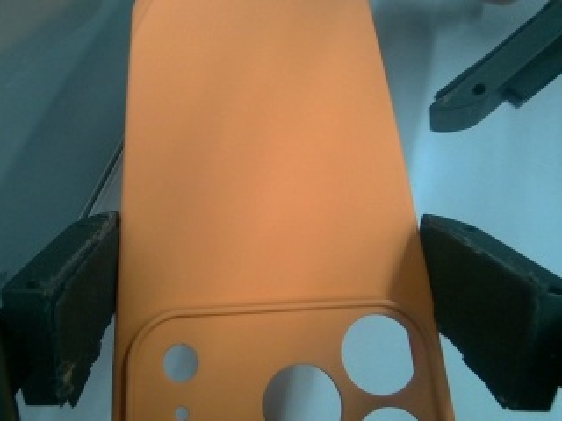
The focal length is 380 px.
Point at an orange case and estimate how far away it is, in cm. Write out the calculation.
Location: (273, 246)
Edges: (122, 210), (413, 210)
Apparent size = 413 - 122 = 291 px
True size ≈ 6.6 cm
Distance = focal length · true size / apparent size = 380 · 6.6 / 291 = 8.6 cm
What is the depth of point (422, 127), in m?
0.187
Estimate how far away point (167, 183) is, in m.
0.088
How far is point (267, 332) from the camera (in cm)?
7.6
